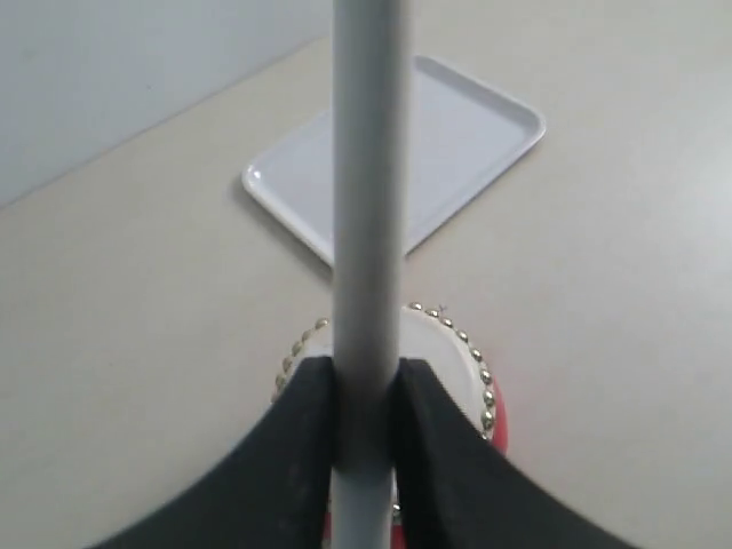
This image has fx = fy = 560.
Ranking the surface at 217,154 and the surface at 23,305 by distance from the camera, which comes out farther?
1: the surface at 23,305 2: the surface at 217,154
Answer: 2
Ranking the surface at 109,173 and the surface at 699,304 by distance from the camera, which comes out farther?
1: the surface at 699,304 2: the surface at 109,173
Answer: 2
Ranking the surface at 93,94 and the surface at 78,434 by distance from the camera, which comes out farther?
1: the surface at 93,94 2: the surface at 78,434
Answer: 1
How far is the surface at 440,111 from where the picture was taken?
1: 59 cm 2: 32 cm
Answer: 1
